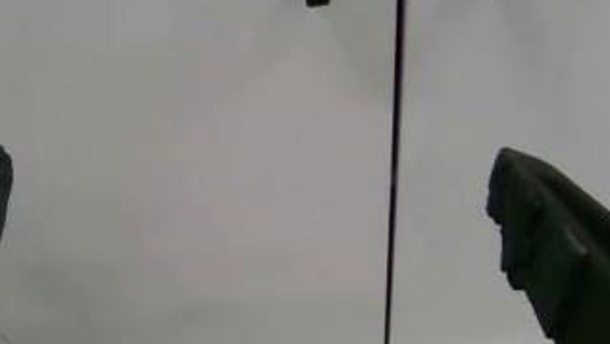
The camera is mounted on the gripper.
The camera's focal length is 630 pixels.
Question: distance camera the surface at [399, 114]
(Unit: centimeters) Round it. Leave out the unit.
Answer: 38

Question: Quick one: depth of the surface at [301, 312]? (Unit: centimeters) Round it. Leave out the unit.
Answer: 56

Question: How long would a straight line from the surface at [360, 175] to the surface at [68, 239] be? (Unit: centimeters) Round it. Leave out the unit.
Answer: 23

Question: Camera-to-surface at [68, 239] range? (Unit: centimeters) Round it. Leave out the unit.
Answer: 46

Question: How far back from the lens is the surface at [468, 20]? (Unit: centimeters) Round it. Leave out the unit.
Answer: 33

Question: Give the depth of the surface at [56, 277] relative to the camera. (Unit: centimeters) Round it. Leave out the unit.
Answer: 50

